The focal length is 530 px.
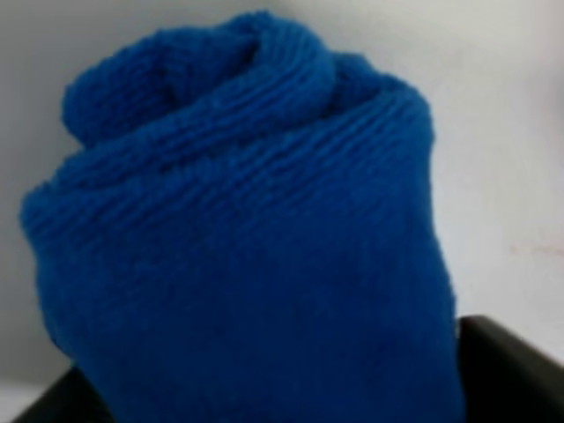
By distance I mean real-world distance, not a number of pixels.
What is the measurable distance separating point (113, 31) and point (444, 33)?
6.8cm

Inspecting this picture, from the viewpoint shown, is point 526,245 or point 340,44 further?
point 526,245

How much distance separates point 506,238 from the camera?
0.13 metres

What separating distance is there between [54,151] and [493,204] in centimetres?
10.0

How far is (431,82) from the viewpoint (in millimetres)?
118

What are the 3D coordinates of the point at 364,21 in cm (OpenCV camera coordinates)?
(1.7, -3.9, 11.2)

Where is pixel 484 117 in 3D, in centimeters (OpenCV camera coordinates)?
(4.6, -2.1, 12.3)

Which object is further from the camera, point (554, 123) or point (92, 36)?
point (554, 123)

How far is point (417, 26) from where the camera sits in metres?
0.11

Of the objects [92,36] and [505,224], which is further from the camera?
[505,224]

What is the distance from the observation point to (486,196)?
12.9 cm

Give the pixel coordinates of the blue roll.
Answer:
(248,229)

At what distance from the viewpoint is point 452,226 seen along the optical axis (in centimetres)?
12.9

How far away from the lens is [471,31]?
11.7cm

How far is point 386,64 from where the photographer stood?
115 millimetres

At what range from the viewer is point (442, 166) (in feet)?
0.41

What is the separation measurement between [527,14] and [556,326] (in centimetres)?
8.0

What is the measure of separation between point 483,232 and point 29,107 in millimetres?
105
